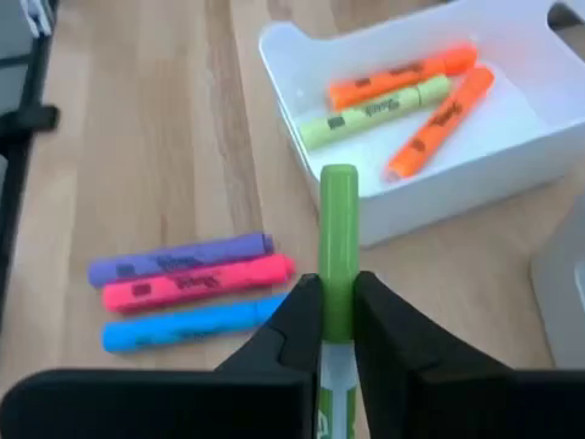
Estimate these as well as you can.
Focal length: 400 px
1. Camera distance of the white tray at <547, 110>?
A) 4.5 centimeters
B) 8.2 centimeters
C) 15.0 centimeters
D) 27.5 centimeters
D
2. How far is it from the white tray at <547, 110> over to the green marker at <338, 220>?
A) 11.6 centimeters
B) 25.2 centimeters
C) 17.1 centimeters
B
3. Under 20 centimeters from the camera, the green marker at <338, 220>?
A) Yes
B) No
A
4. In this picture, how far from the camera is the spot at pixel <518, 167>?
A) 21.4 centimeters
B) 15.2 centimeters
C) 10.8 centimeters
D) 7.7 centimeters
A
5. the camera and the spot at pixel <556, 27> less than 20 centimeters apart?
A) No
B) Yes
A
